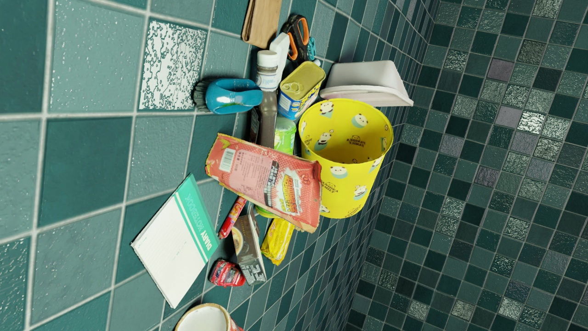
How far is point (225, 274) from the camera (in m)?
0.866
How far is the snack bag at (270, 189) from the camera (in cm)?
70.0
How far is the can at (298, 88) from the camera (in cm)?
87.7
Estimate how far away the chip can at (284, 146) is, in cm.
89.8
